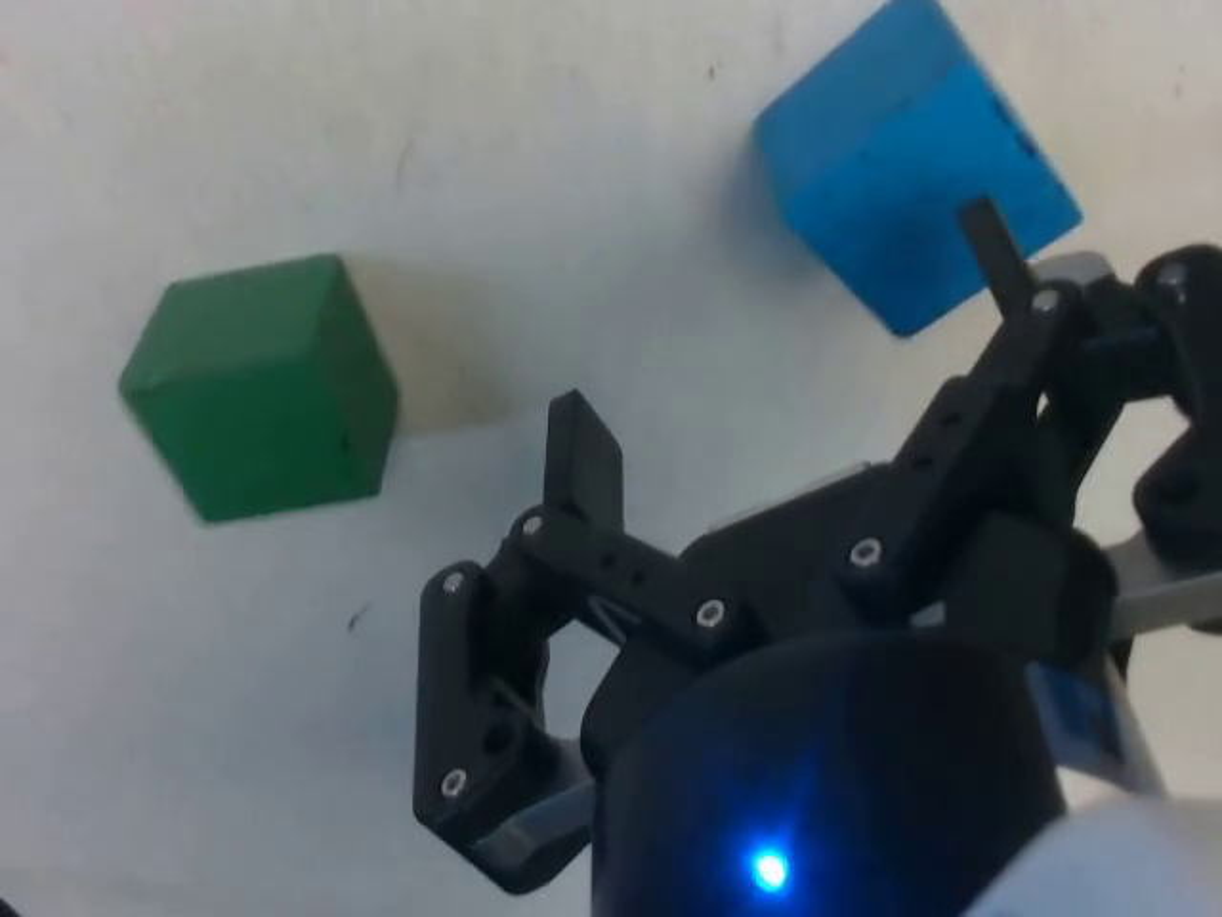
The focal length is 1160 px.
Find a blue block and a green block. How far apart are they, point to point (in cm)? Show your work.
Blue block: pixel (915, 161), depth ~ 24.4 cm
Green block: pixel (264, 388), depth ~ 28.4 cm
Offset across the image ~ 15.5 cm
Depth offset = 28.4 - 24.4 = 4.0 cm
Distance = sqrt(offset across the image**2 + depth offset**2) = sqrt(15.5**2 + 4.0**2) = 16.0 cm
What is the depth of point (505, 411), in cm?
35.0
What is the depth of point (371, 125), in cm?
29.2
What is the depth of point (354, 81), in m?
0.285
